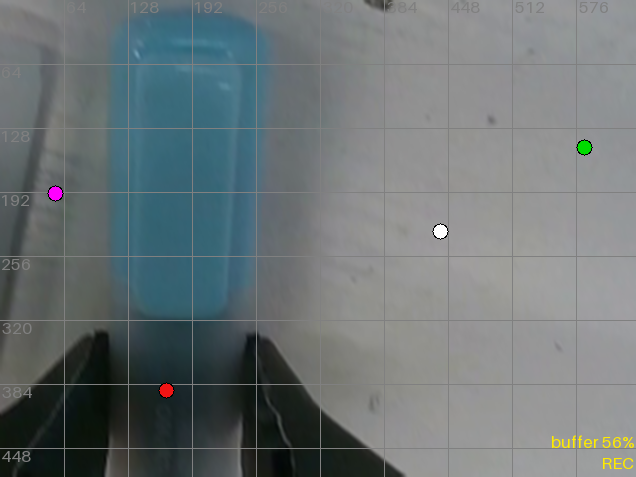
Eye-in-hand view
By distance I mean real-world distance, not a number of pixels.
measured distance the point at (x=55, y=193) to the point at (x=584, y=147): 9cm
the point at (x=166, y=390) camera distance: 14cm
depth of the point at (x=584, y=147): 15cm
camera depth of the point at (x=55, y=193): 14cm
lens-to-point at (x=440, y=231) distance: 15cm
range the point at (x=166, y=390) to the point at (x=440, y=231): 6cm
